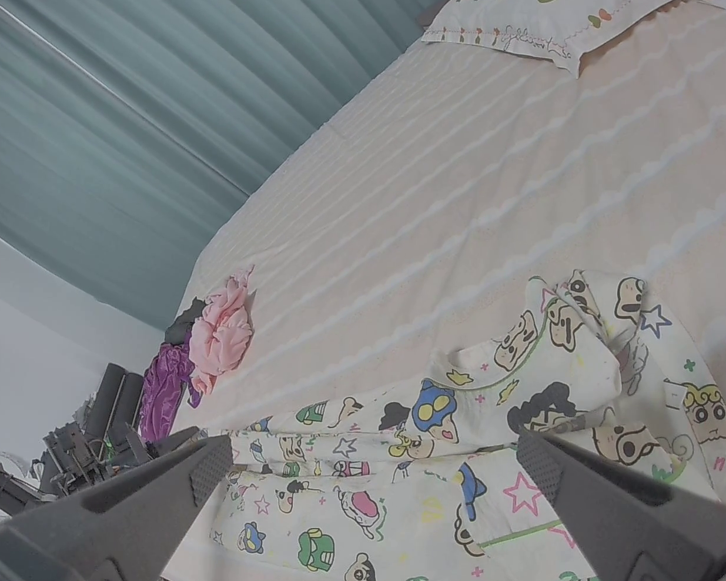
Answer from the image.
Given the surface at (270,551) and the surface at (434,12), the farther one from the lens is the surface at (434,12).
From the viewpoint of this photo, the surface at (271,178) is 129.5 cm away.
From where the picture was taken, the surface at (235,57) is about 116.7 cm away.
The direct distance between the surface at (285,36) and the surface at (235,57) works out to 26.0 cm.
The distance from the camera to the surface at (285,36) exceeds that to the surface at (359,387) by 79.6 cm.
